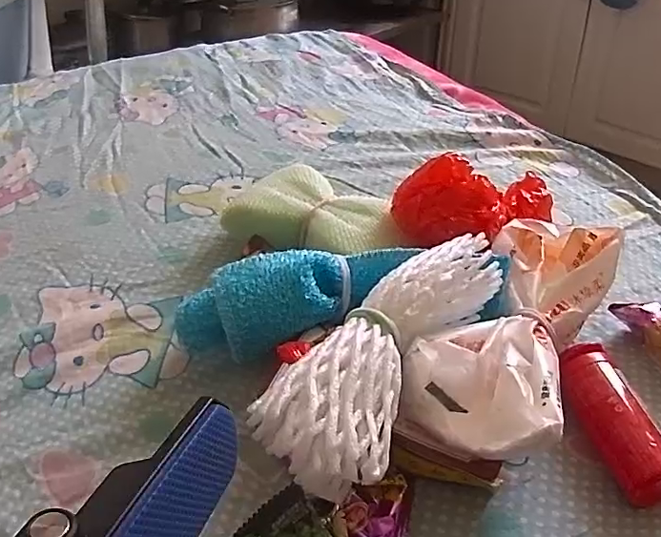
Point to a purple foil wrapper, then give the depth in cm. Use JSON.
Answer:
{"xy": [380, 515], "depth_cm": 22.0}

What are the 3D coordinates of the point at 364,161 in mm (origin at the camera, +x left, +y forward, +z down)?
(-28, 488, -89)

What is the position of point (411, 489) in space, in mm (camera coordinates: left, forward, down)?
(-31, 237, 94)

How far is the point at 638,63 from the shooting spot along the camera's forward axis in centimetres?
137.5

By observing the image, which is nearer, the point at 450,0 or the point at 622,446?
the point at 622,446

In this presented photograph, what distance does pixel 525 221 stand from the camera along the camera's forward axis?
13.00 inches

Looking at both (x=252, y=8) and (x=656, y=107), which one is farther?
(x=656, y=107)

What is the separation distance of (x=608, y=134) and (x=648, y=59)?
0.268m

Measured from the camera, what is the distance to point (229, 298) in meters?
0.278

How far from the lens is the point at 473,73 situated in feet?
5.601

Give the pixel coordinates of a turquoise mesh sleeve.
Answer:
[271, 296]

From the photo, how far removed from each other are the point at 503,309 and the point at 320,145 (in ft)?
0.913

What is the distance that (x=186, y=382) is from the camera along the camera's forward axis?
0.973 ft

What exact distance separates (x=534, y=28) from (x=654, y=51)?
35.4 centimetres

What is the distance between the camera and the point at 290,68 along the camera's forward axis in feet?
2.222

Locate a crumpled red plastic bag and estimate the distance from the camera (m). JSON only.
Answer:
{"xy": [460, 202], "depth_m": 0.337}

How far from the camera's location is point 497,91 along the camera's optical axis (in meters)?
1.687

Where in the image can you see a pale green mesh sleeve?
(289, 216)

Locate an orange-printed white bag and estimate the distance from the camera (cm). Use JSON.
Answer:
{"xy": [566, 264], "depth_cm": 30.2}

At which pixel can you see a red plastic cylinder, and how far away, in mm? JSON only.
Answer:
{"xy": [622, 420], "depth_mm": 239}

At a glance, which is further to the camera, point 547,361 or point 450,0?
point 450,0

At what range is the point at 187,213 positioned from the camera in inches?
16.76

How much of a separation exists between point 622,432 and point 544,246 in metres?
0.118
